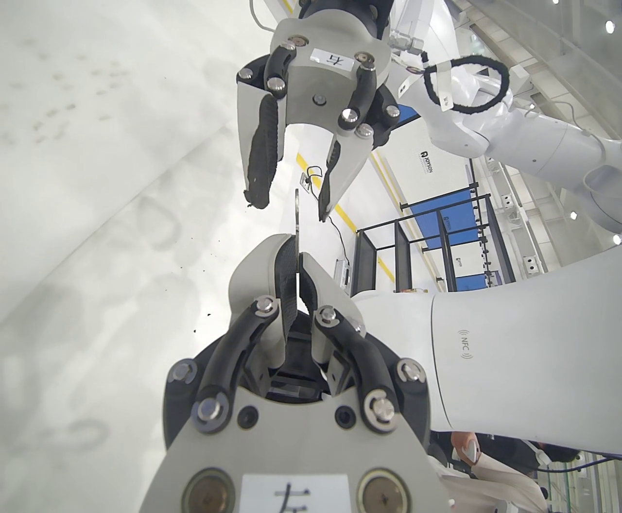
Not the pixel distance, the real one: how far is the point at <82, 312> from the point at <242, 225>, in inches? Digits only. 7.0
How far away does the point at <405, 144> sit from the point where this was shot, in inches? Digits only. 125.0
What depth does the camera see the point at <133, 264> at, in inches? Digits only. 7.2
